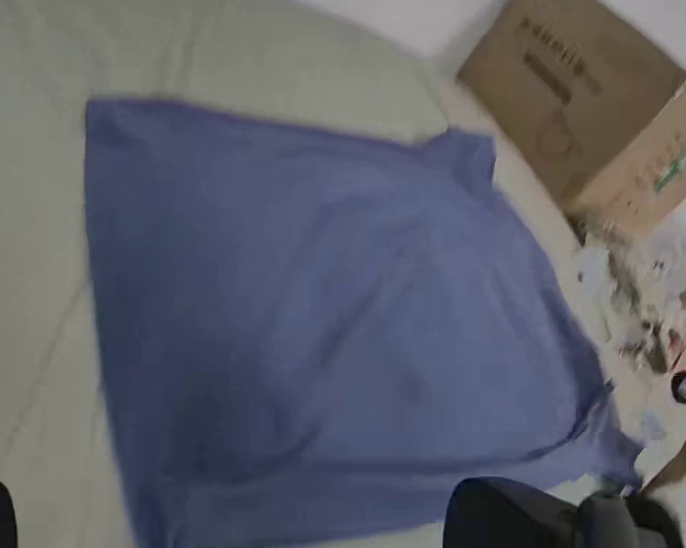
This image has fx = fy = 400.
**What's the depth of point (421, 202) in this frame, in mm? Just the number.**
489

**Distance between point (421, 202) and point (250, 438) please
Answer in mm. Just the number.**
357

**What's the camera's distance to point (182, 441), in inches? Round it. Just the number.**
8

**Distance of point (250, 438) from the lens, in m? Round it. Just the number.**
0.22

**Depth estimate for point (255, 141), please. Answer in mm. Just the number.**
385

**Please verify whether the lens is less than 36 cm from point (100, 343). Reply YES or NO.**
YES.

